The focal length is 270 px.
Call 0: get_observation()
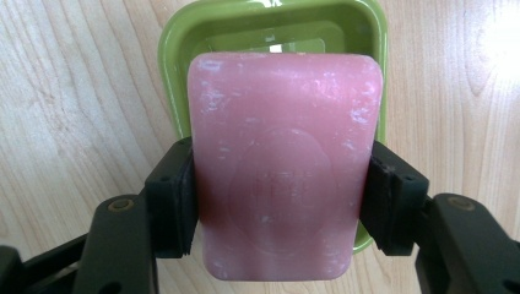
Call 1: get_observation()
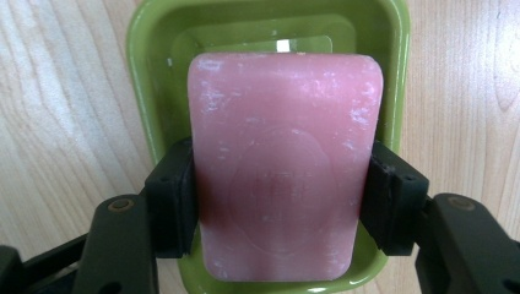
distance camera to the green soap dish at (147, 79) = 3.2 inches
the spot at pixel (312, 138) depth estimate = 2.9 inches
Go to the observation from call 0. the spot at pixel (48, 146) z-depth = 5.4 inches
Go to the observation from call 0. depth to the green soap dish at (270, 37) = 4.9 inches
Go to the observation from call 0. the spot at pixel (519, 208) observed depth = 7.5 inches
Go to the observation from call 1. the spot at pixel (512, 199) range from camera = 6.3 inches
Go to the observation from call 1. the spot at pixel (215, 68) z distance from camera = 2.7 inches
